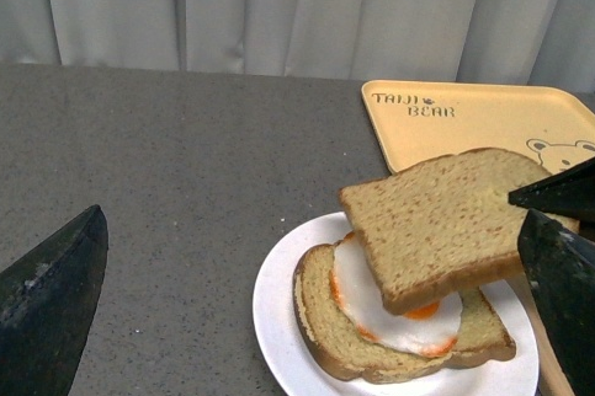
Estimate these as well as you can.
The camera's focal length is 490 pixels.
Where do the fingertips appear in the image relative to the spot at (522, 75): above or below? below
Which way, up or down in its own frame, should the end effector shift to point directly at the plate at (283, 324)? down
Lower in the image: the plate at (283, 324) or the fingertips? the plate at (283, 324)
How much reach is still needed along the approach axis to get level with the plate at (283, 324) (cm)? 15.6 cm
